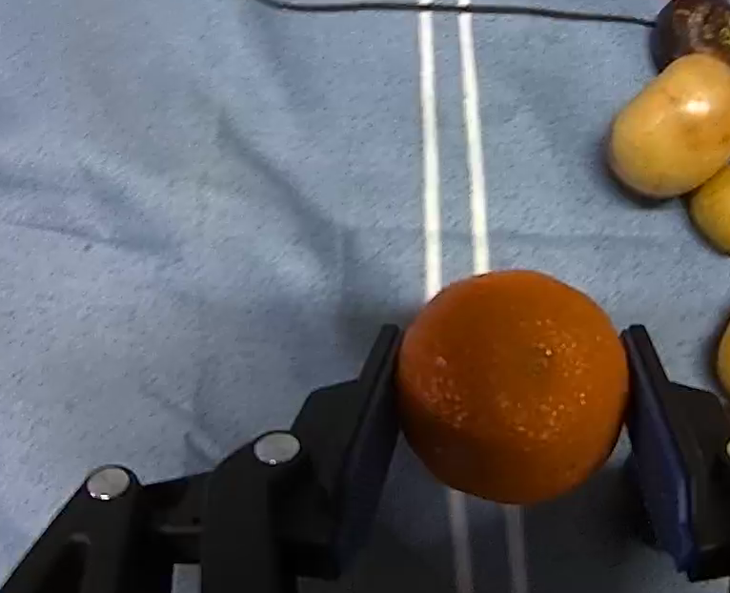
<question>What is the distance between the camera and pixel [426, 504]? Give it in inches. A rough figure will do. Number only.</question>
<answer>5</answer>
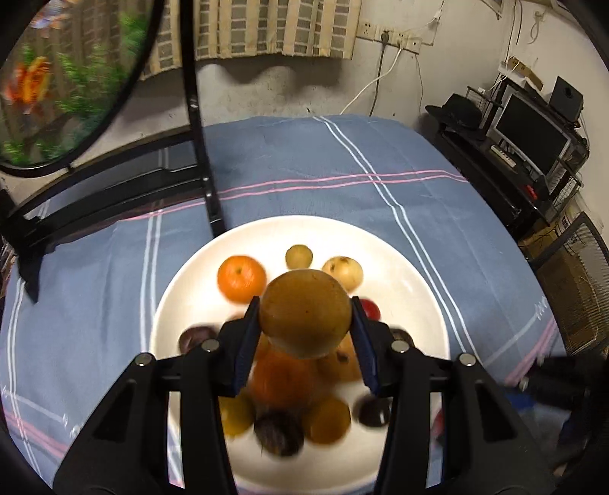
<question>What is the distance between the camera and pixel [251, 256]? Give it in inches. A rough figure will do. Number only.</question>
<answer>9</answer>
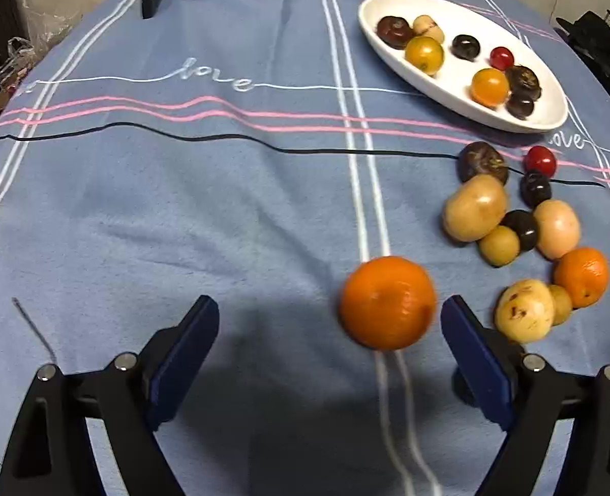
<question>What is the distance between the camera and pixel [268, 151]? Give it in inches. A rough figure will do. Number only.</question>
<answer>8</answer>
